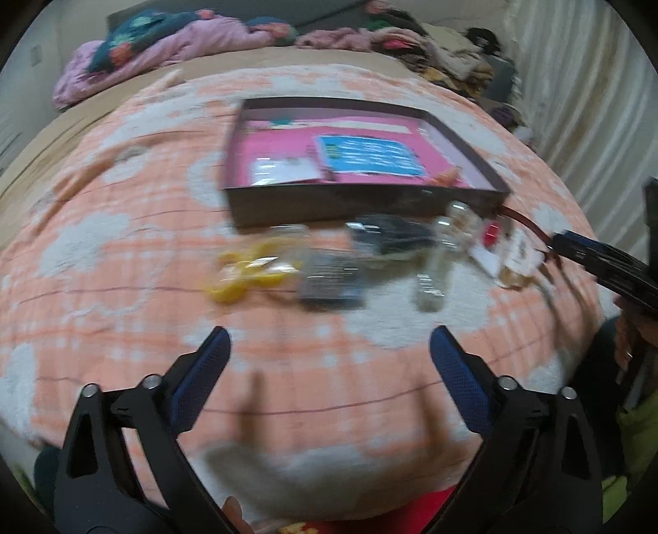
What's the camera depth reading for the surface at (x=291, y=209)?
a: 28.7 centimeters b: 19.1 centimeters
b
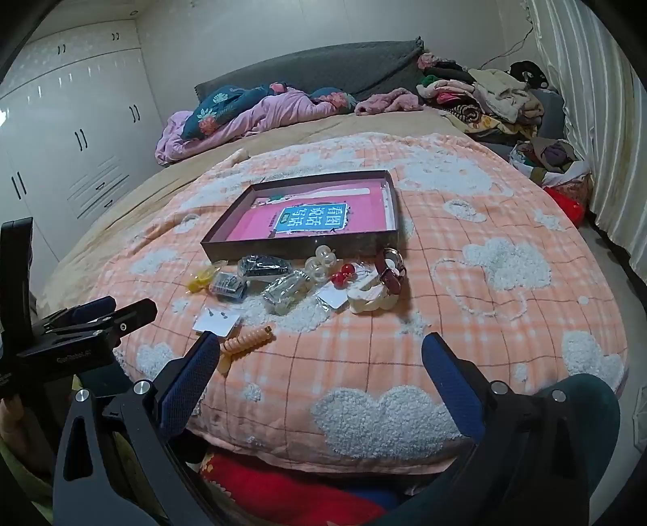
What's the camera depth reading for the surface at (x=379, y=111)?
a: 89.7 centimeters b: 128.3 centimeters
b
